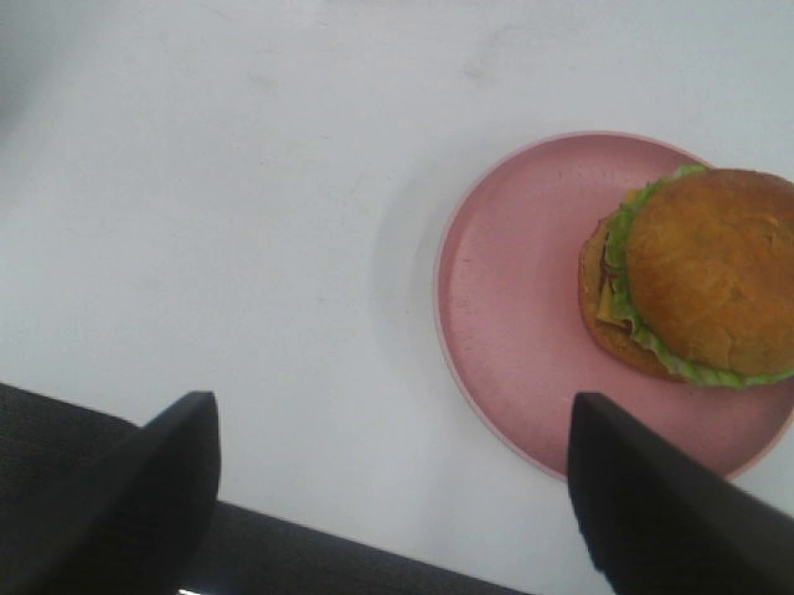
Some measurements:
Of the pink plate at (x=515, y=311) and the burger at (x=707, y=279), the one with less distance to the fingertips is the burger.
